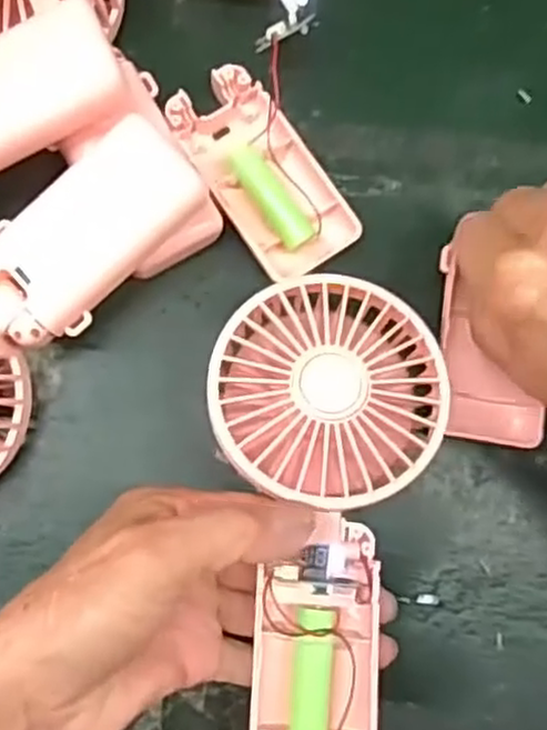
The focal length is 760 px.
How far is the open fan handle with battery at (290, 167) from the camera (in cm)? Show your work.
Edges: (179, 89), (307, 273)
Physical size ≈ 9.8 cm
Size in pixels = √((307 − 179)² + (273 − 89)²) = 224 px
Depth = focal length × physical size / size in pixels = 760 × 9.8 / 224 = 33.3 cm
